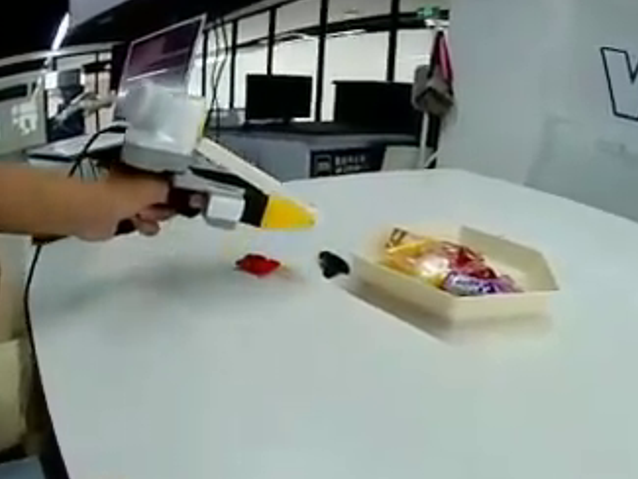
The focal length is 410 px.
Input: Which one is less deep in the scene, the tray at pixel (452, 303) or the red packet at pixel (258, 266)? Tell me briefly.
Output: It looks like the tray is nearer.
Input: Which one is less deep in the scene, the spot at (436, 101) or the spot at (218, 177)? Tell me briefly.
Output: It looks like the spot at (218, 177) is nearer.
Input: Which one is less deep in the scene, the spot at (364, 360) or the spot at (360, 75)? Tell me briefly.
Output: It looks like the spot at (364, 360) is nearer.
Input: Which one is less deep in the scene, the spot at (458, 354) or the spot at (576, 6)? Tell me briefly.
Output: It looks like the spot at (458, 354) is nearer.
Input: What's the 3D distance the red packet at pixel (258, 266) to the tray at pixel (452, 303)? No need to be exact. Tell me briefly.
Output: Around 8 in, point to point.
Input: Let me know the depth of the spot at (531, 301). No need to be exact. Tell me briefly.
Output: 13 in or so.
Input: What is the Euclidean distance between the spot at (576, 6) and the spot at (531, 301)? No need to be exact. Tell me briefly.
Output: They're about 109 in apart.
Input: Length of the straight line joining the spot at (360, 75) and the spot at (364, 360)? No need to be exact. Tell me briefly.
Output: Just about 162 in.
